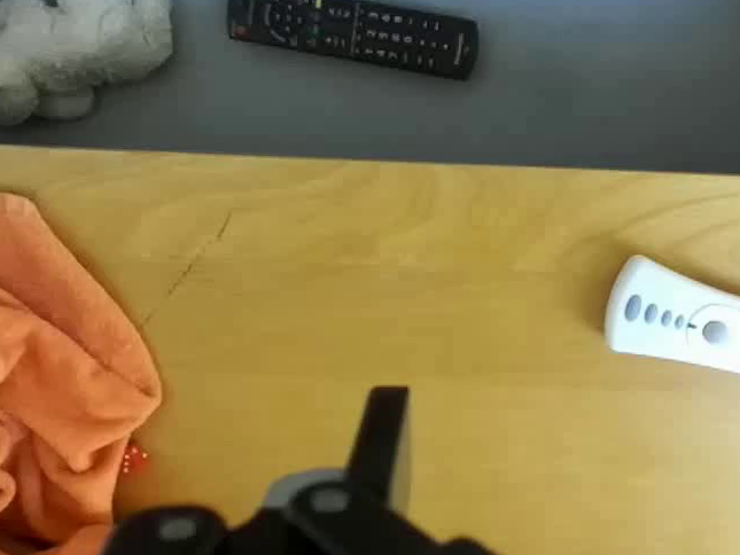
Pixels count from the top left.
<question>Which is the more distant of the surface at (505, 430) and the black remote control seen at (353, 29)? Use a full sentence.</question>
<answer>Seen from the camera, of the surface at (505, 430) and the black remote control seen at (353, 29) the further one is the black remote control seen at (353, 29).</answer>
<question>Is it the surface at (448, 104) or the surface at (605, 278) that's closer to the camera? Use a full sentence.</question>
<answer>Checking the surface at (448, 104) against the surface at (605, 278), the one with less depth is the surface at (605, 278).</answer>
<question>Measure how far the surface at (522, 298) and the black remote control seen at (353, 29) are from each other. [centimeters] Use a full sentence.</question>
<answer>The distance from the surface at (522, 298) to the black remote control seen at (353, 29) is 30.9 cm.</answer>
